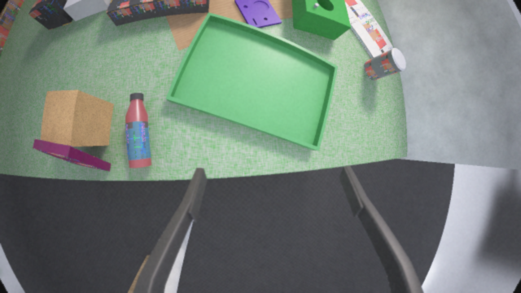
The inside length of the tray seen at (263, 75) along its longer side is 32 cm.
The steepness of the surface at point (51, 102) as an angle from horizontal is 0 deg.
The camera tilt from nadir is 14 deg.
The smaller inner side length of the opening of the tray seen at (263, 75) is 20 cm.
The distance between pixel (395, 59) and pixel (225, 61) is 42 cm.
